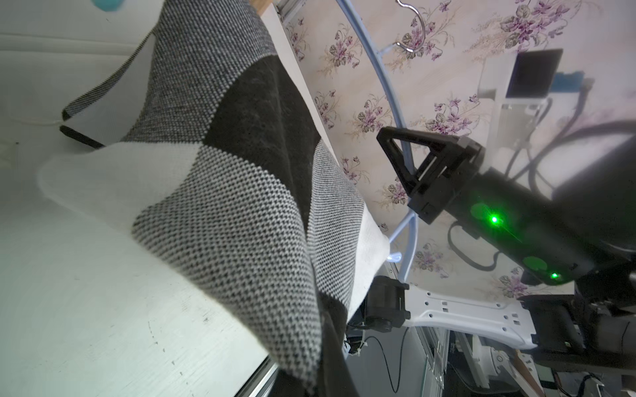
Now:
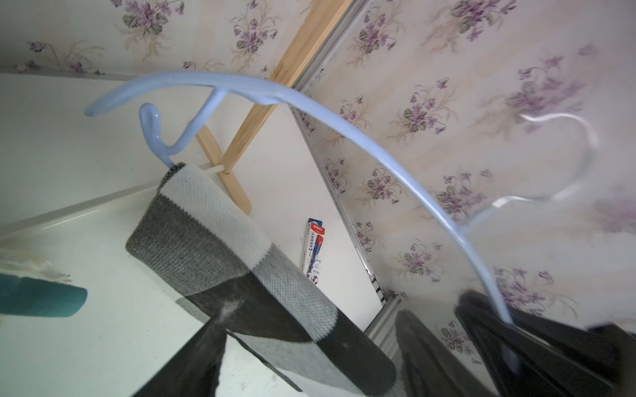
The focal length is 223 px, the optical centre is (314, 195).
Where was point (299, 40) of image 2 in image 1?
out of view
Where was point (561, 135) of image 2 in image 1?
hidden
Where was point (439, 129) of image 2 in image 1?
[435, 55]
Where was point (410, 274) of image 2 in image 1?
[392, 204]
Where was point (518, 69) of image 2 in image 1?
out of view
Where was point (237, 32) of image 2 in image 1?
out of view
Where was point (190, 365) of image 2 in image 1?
on the gripper
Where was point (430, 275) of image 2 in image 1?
hidden
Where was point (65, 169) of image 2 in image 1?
out of view
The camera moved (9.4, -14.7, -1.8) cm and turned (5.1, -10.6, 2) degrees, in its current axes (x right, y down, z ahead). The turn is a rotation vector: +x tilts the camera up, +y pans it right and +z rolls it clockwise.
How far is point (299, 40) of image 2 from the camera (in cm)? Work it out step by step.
Match in image 1: out of view, so can't triangulate
Depth by eye ≈ 26.1 cm
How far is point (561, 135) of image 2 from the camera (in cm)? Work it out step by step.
Match in image 1: hidden, so can't triangulate
Depth by eye ≈ 42.0 cm
